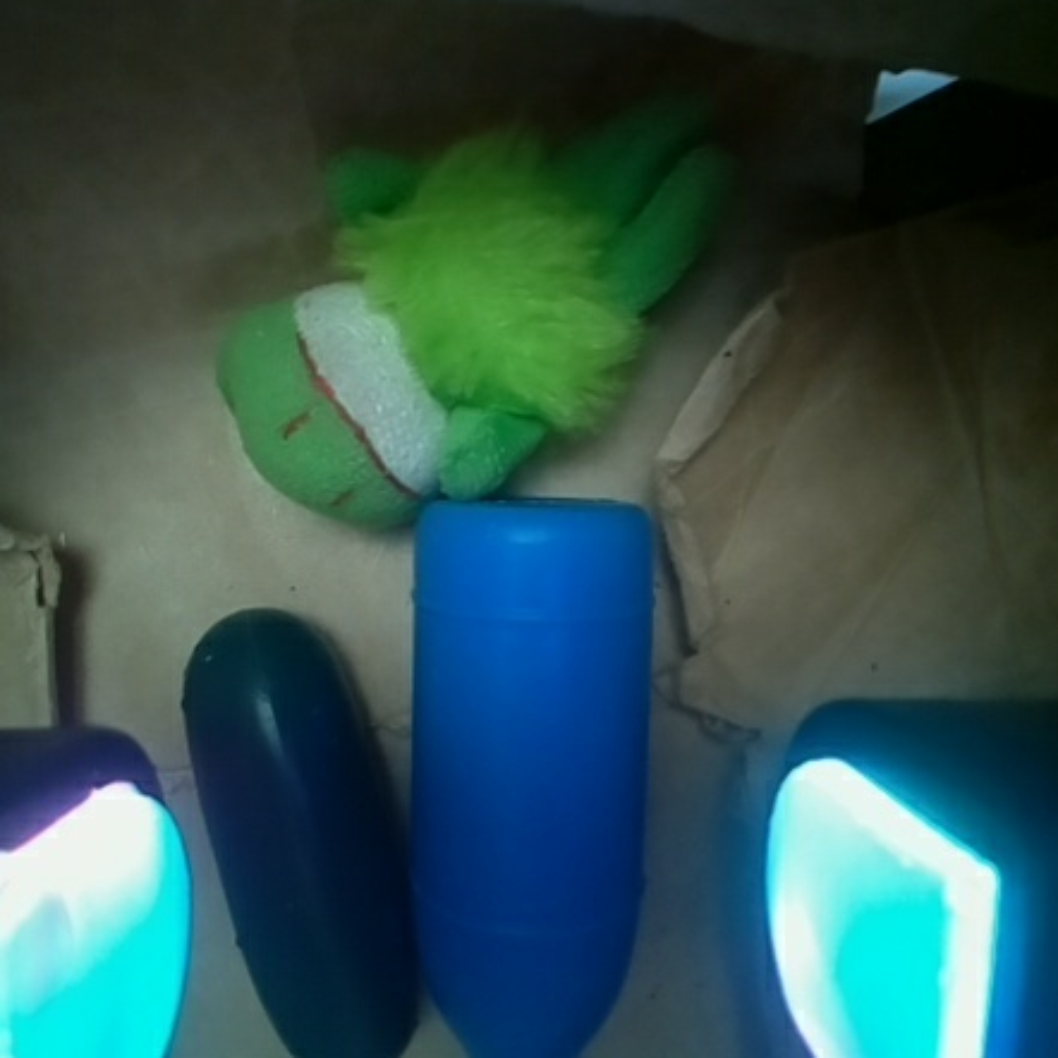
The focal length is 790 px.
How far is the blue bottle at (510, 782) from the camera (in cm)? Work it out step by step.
Actual span: about 3.1 cm
Endpoints: (414, 781), (646, 785)
Span in pixels = sqrt((646 - 414)^2 + (785 - 781)^2) = 232 px
Distance from the camera = focal length * actual span / span in pixels = 790 * 3.1 / 232 = 10.6 cm
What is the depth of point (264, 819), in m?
0.111
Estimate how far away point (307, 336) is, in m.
0.103
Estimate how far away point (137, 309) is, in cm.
12.7
